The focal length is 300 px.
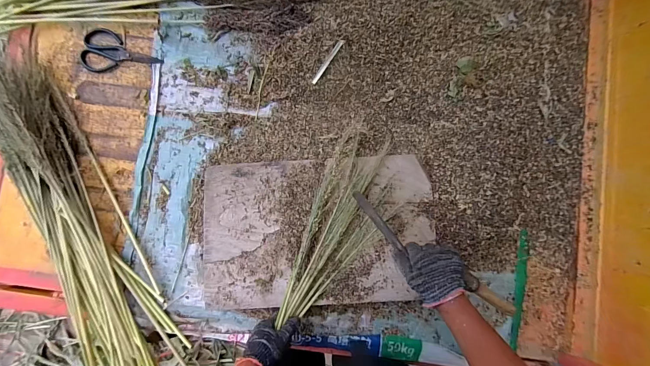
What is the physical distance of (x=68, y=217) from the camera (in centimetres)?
65.6

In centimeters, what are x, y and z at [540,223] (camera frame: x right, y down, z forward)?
(47.0, 8.8, 65.4)

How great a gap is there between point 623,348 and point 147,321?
95.1 centimetres

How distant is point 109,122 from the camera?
718mm

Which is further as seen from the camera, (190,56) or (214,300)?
(190,56)

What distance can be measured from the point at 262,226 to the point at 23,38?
76.0 cm

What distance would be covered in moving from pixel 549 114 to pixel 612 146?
0.429ft

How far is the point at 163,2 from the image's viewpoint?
738 millimetres

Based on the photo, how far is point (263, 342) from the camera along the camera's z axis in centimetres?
53.0

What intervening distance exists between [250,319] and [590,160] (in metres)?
0.82

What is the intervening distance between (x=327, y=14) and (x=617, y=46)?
0.62 m

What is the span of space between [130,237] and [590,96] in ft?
3.51

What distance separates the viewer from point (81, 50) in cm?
72.7

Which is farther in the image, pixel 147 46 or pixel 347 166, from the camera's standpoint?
pixel 147 46

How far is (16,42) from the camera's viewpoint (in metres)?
0.73

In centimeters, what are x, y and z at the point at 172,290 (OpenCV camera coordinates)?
(-34.0, 23.8, 66.9)

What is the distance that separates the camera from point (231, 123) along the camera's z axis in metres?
0.70

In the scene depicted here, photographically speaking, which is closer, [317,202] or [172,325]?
[317,202]

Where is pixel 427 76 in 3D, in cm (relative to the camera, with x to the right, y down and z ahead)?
(23.0, -24.0, 66.9)

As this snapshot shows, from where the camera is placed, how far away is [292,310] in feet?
1.92

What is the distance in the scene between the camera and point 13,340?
1235mm
